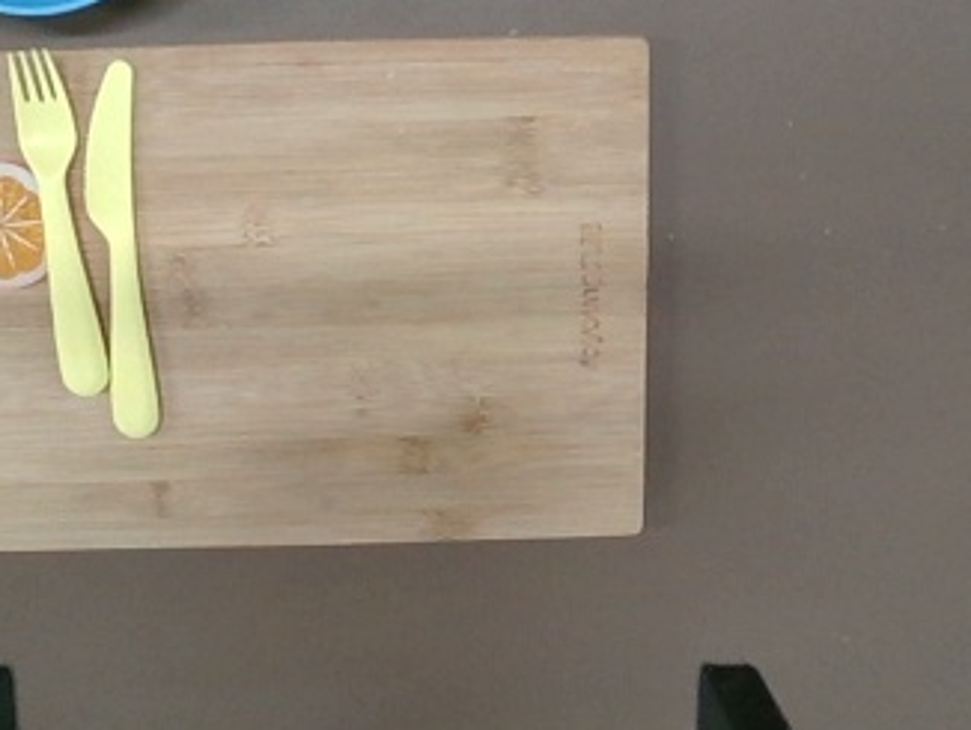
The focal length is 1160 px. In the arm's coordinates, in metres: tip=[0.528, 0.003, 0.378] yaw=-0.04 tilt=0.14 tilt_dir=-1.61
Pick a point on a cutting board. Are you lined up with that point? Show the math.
Cutting board: at (394, 233)
Going straight down, the gripper lands at: (408, 207)
Gap right in the image ≈ -0.007 m
Gap up in the image ≈ -0.012 m
Image right, in the arm's axes = (cos(yaw), sin(yaw)) = (cos(-0.04), sin(-0.04)) = (0.999, -0.040)
Image up, in the arm's axes = (-sin(yaw), cos(yaw)) = (0.040, 0.999)
Move = gap right * image right + gap up * image up = -0.007 * (0.999, -0.040) + (-0.012) * (0.040, 0.999) = (-0.007, -0.012) m
Target = tip + move = (0.528, 0.003) + (-0.007, -0.012) = (0.521, -0.009) m
Distance to move = sqrt((-0.007)^2 + (-0.012)^2) = 0.014 m
Lined up (within 0.02 m)? 0.014 < 0.02, so yes
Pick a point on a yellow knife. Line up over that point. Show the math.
Yellow knife: at (108, 138)
Going straight down, the gripper lands at: (408, 207)
Gap right in the image ≈ -0.131 m
Gap up in the image ≈ 0.035 m
Image right, in the arm's axes = (cos(yaw), sin(yaw)) = (cos(-0.04), sin(-0.04)) = (0.999, -0.040)
Image up, in the arm's axes = (-sin(yaw), cos(yaw)) = (0.040, 0.999)
Move = gap right * image right + gap up * image up = -0.131 * (0.999, -0.040) + 0.035 * (0.040, 0.999) = (-0.129, 0.040) m
Target = tip + move = (0.528, 0.003) + (-0.129, 0.040) = (0.399, 0.043) m
Distance to move = sqrt((-0.129)^2 + 0.040^2) = 0.135 m
Lined up already (within 0.02 m)? 0.135 >= 0.02, so no
